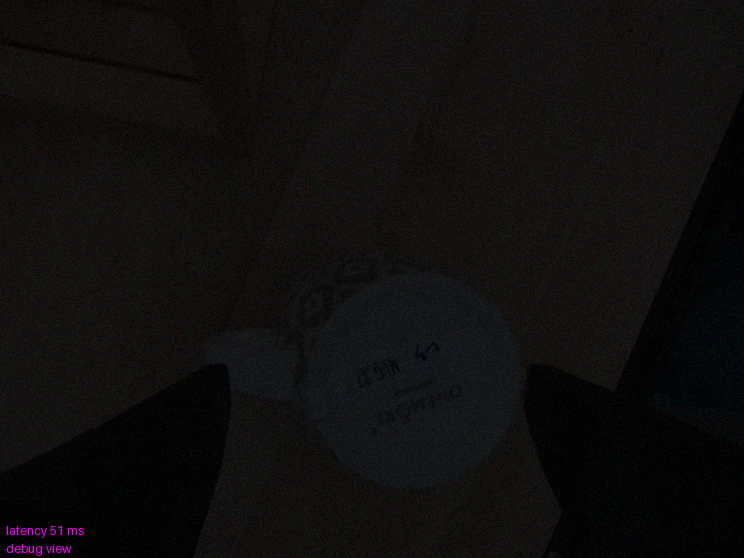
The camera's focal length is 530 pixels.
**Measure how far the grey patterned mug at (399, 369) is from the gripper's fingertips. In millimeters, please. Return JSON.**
{"value_mm": 46}

